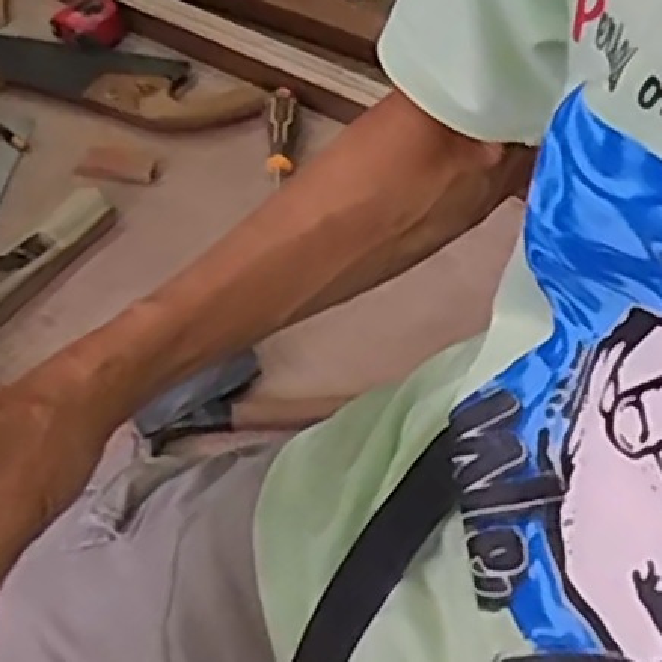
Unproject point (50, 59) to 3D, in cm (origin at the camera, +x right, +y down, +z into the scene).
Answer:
(-32.8, -31.9, 109.0)

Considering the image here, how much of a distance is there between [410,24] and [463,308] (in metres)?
0.499

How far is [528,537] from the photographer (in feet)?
1.117

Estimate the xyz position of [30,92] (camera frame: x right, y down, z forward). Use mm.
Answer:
(-340, -271, 1059)

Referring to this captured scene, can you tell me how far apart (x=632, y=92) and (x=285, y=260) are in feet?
0.761

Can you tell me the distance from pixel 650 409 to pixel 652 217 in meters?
0.068

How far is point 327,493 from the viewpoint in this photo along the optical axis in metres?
0.467

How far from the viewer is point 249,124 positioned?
1026 millimetres

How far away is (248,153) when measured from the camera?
102.2cm

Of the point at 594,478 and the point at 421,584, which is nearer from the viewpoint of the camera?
the point at 594,478

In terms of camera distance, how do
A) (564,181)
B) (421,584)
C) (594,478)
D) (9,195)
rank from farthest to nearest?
(9,195) → (421,584) → (594,478) → (564,181)

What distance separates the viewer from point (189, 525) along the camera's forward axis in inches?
19.50

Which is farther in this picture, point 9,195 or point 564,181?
point 9,195

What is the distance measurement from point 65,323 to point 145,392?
52.3 centimetres

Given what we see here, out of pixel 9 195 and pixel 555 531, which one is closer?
pixel 555 531

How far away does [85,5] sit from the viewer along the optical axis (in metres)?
1.093

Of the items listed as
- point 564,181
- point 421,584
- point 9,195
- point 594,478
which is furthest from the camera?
point 9,195

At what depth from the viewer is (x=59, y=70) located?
1.085 metres

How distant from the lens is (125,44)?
111.2cm

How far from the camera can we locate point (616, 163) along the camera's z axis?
23.3 centimetres

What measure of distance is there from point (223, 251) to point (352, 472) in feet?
0.411

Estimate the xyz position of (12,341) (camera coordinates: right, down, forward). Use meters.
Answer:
(-0.291, 0.008, 0.876)

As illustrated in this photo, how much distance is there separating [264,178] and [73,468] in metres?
0.684
